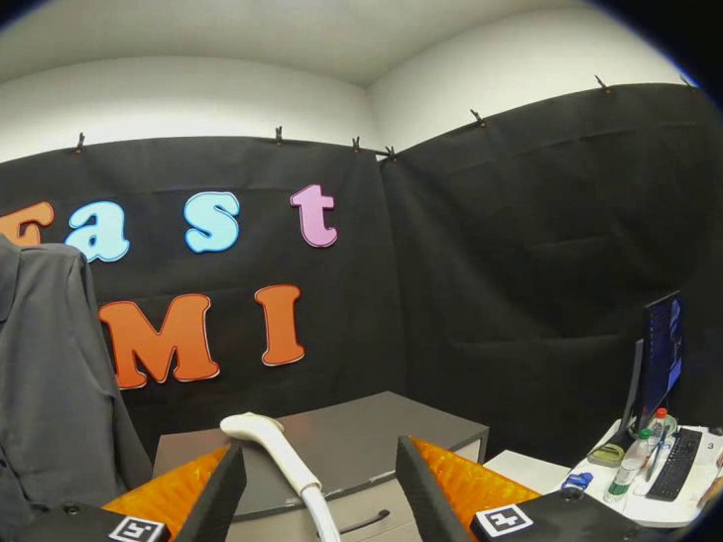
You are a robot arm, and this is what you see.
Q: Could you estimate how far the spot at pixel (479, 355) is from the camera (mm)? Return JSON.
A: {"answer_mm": 1131}
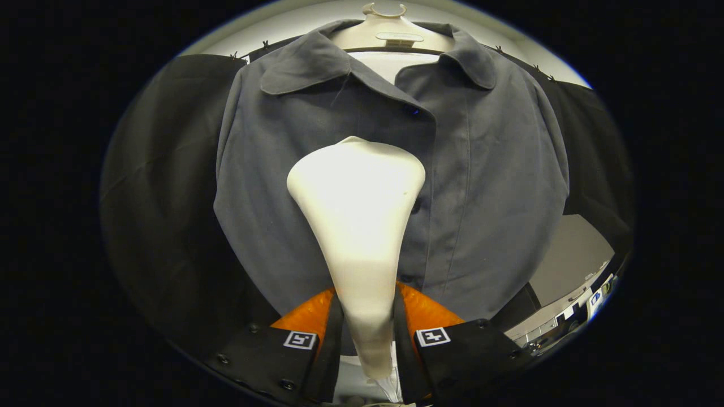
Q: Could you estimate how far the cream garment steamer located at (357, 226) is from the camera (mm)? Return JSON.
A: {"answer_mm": 115}
